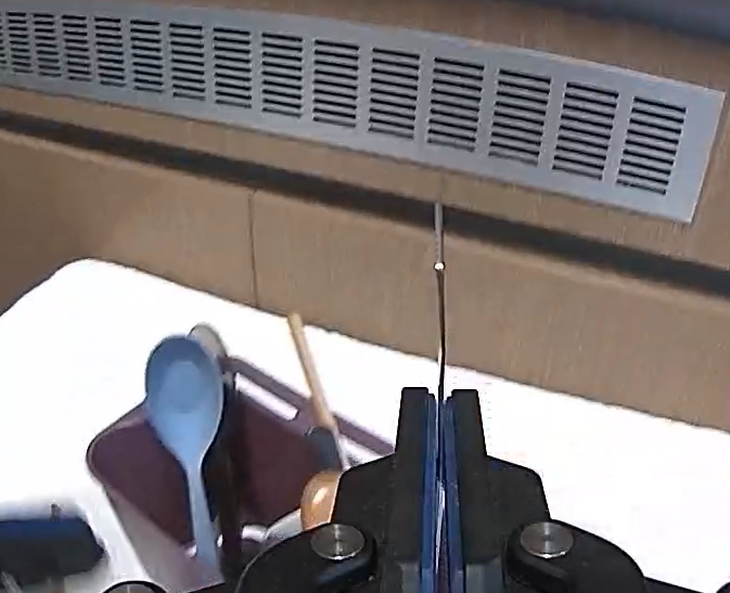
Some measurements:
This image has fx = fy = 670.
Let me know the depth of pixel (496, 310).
About 0.432 meters from the camera.

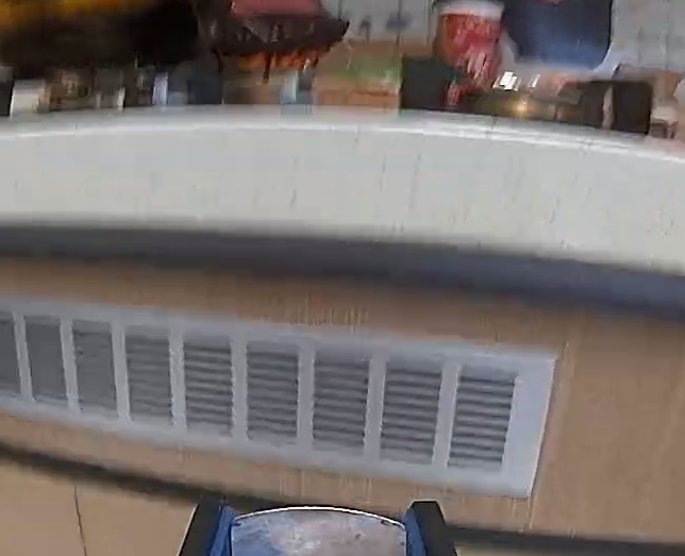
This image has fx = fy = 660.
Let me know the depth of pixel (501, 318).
About 0.316 meters from the camera.

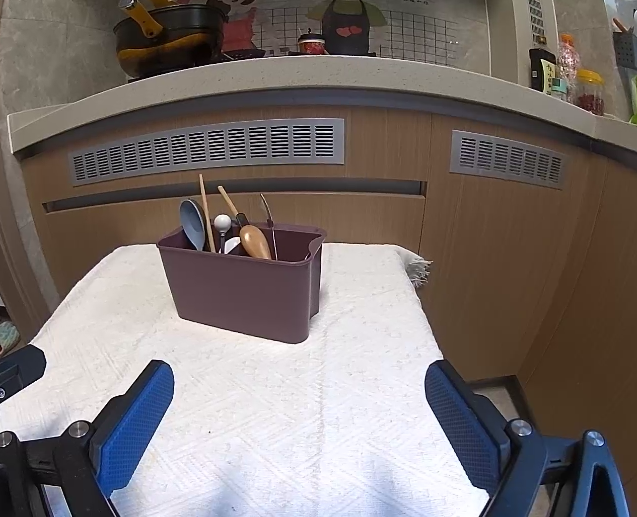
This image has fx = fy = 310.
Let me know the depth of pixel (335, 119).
About 0.479 meters from the camera.

